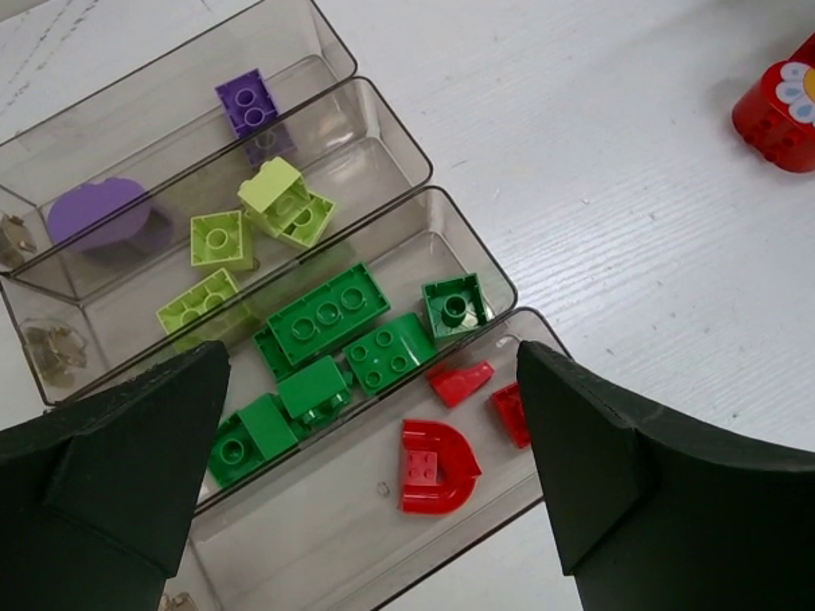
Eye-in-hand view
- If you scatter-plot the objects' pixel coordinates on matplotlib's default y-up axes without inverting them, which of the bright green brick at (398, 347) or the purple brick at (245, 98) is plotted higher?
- the bright green brick
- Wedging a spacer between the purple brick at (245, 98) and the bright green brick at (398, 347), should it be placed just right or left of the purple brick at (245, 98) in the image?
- right
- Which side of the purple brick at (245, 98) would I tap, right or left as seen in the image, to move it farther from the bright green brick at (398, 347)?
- right
